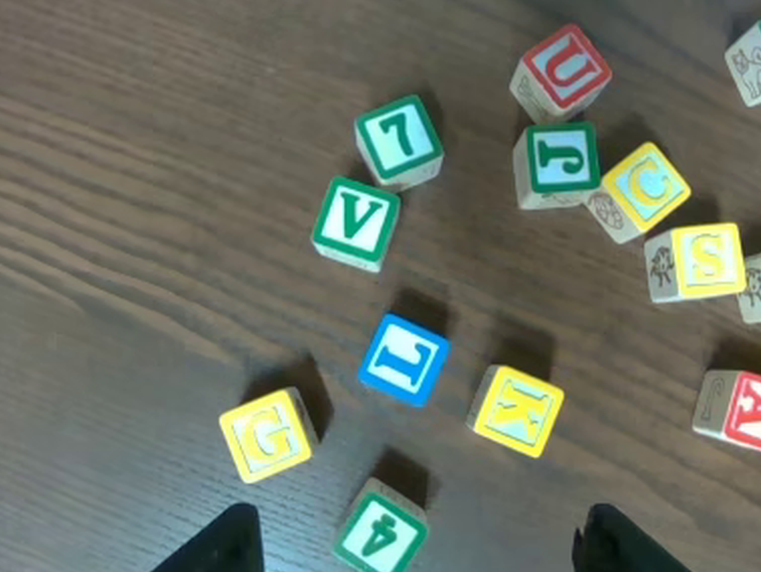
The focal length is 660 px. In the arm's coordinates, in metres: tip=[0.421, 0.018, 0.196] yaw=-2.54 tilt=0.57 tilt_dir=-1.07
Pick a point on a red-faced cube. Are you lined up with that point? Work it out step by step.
Red-faced cube: pixel (747, 403)
Where the gripper would land: (383, 432)
Gap right in the image ≈ 0.152 m
Gap up in the image ≈ 0.015 m
Image right, in the arm's axes = (cos(yaw), sin(yaw)) = (cos(-2.54), sin(-2.54)) = (-0.824, -0.566)
Image up, in the arm's axes = (-sin(yaw), cos(yaw)) = (0.566, -0.824)
Move = gap right · image right + gap up · image up = 0.152 · (-0.824, -0.566) + 0.015 · (0.566, -0.824) = (-0.117, -0.098) m
Goal = tip + move = (0.421, 0.018) + (-0.117, -0.098) = (0.304, -0.080) m
Length of the move = √((-0.117)² + (-0.098)²) = 0.153 m
Lined up (within 0.02 m)? 0.153 ≥ 0.02, so no
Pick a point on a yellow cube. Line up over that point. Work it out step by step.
Yellow cube: pixel (516, 401)
Where the gripper would land: (383, 432)
Gap right in the image ≈ 0.054 m
Gap up in the image ≈ 0.015 m
Image right, in the arm's axes = (cos(yaw), sin(yaw)) = (cos(-2.54), sin(-2.54)) = (-0.824, -0.566)
Image up, in the arm's axes = (-sin(yaw), cos(yaw)) = (0.566, -0.824)
Move = gap right · image right + gap up · image up = 0.054 · (-0.824, -0.566) + 0.015 · (0.566, -0.824) = (-0.036, -0.043) m
Goal = tip + move = (0.421, 0.018) + (-0.036, -0.043) = (0.385, -0.025) m
Length of the move = √((-0.036)² + (-0.043)²) = 0.056 m
Lined up to begin with (within 0.02 m)? 0.056 ≥ 0.02, so no
